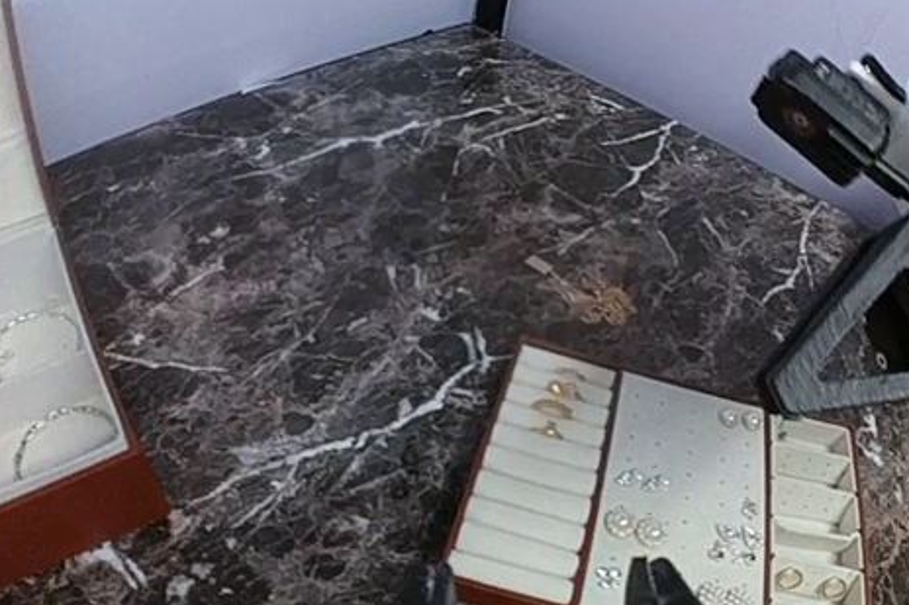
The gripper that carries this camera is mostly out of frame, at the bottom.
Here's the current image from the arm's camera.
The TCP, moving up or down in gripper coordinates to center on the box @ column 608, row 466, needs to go 150mm down.
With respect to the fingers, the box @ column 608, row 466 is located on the right.
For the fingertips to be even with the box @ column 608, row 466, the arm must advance 184mm.
